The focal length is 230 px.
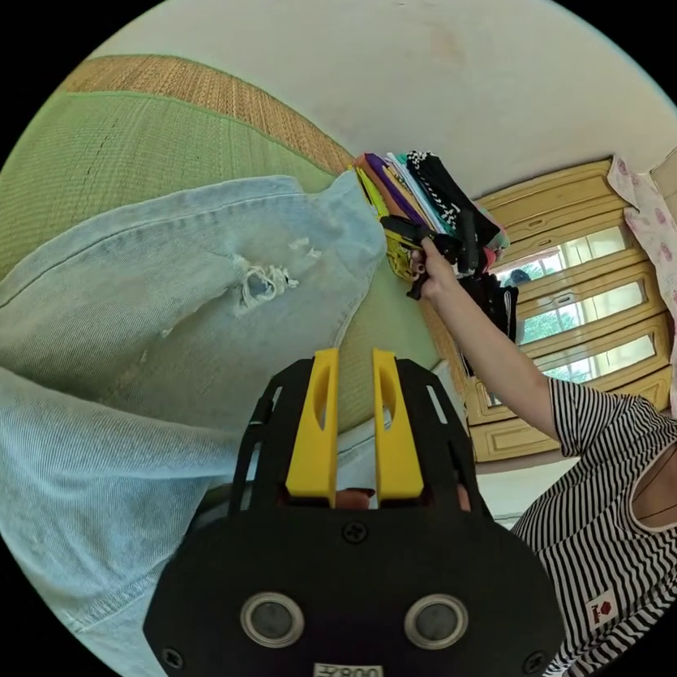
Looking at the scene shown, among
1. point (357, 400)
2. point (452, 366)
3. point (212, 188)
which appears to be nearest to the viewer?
point (212, 188)

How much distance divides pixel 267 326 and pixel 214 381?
78 millimetres

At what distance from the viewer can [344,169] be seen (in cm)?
60.1

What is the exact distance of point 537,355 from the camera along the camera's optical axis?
118.2cm

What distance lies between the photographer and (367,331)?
0.386 metres

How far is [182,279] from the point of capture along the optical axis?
0.531 ft

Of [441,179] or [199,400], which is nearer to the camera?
[199,400]

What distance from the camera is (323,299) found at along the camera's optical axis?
0.308 meters

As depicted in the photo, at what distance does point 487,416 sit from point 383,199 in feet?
5.230

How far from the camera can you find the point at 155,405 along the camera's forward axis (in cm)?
12.3

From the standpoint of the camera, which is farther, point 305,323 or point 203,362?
point 305,323

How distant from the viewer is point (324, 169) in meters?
0.487

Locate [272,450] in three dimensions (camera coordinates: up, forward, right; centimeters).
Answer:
(-3.7, 7.0, -2.3)

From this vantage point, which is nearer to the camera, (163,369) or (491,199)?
(163,369)

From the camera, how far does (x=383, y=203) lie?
58.9 centimetres

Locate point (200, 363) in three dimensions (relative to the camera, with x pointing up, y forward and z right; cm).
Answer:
(-1.7, 15.9, -10.8)

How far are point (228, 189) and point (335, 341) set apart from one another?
0.767 ft

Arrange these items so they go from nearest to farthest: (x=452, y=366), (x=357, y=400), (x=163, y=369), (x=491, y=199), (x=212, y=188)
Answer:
1. (x=163, y=369)
2. (x=212, y=188)
3. (x=357, y=400)
4. (x=452, y=366)
5. (x=491, y=199)

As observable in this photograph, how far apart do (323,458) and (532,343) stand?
1730 millimetres

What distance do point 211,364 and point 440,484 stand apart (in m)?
0.174

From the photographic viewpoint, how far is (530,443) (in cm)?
119.1

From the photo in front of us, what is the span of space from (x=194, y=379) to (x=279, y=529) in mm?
144

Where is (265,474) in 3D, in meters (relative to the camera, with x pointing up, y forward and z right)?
(-0.042, 0.062, -0.024)
